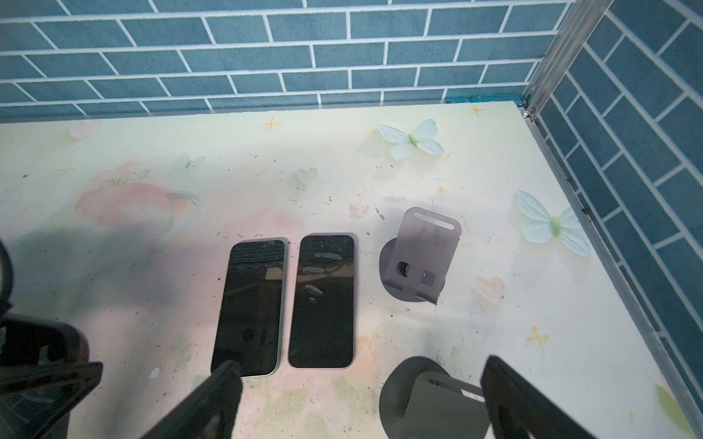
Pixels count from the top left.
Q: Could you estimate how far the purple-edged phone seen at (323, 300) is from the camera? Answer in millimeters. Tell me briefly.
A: About 292 mm.
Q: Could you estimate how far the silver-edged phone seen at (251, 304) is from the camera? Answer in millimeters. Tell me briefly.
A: About 291 mm.
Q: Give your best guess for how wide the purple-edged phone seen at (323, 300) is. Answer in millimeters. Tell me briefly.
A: About 71 mm.
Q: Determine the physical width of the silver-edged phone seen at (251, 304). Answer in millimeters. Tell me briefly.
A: 71 mm or so.
